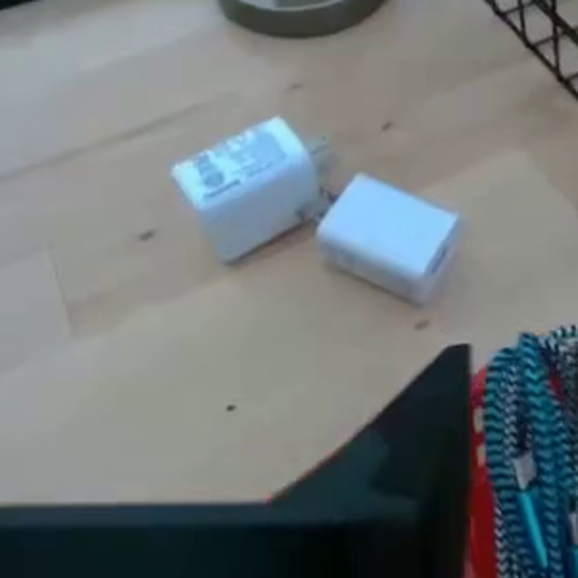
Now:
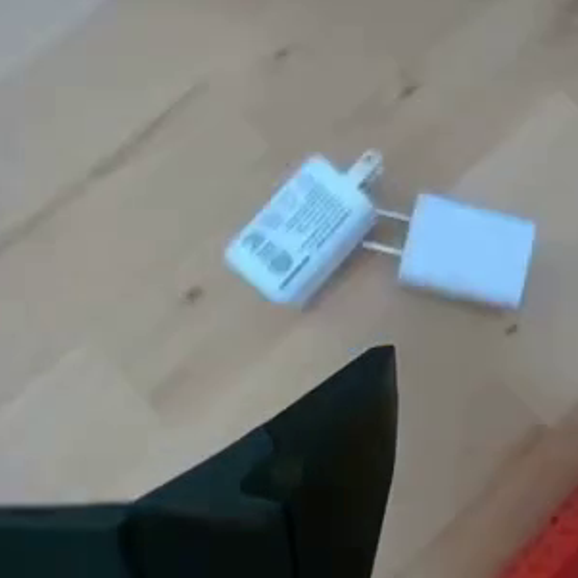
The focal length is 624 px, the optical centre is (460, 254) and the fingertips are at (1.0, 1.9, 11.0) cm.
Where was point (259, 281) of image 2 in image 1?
[190, 188]
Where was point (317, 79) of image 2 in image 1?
[317, 107]
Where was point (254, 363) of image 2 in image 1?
[171, 302]
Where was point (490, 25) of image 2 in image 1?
[471, 94]
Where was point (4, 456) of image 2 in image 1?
out of view
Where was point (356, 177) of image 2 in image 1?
[307, 143]
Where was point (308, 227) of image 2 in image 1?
[247, 159]
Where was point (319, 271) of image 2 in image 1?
[245, 200]
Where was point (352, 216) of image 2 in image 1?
[288, 159]
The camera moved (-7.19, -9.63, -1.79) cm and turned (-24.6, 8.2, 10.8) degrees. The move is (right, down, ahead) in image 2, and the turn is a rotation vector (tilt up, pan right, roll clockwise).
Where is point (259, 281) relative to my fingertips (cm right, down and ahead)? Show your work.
Same point in image 1: (190, 188)
Lens distortion: small
With the camera's turn undone = (190, 188) rotated by (24.6, -8.2, -10.8) degrees = (-12, -55)
Shift in y = -55 − 281 = -336 px
Pixels from centre = -55 − 254 = -309 px
Depth = (focal length × move down − pixels from centre × move ahead) / shift = (624 × (-9.63) − (-309) × (-1.79)) / (-336) = (-6009.12 − 553.11) / (-336) = -6562.23 / (-336) = 19.5 cm
Right of the camera = (x − centre x) × depth / focal length = (259 − 460) × 19.5 / 624 = -6.3 cm
Down from the camera = (y − centre y) × depth / focal length = (281 − 254) × 19.5 / 624 = 0.8 cm
Offset = (right, down, depth) − fingertips = (-6.3, 0.8, 19.5) − (1.0, 1.9, 11.0) = (-7.3, -1.1, 8.5) cm
Between the fingers? no
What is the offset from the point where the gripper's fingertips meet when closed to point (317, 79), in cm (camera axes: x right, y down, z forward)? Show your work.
Same point in image 1: (317, 107)
Lens distortion: small
With the camera's turn undone = (317, 107) rotated by (24.6, -8.2, -10.8) degrees = (110, -197)
Shift in y = -197 − 79 = -276 px
Pixels from centre = -197 − 254 = -451 px
Depth = (focal length × move down − pixels from centre × move ahead) / shift = (624 × (-9.63) − (-451) × (-1.79)) / (-276) = (-6009.12 − 807.29) / (-276) = -6816.41 / (-276) = 24.7 cm
Right of the camera = (x − centre x) × depth / focal length = (317 − 460) × 24.7 / 624 = -5.7 cm
Down from the camera = (y − centre y) × depth / focal length = (79 − 254) × 24.7 / 624 = -6.9 cm
Offset = (right, down, depth) − fingertips = (-5.7, -6.9, 24.7) − (1.0, 1.9, 11.0) = (-6.7, -8.8, 13.7) cm
Between the fingers? no
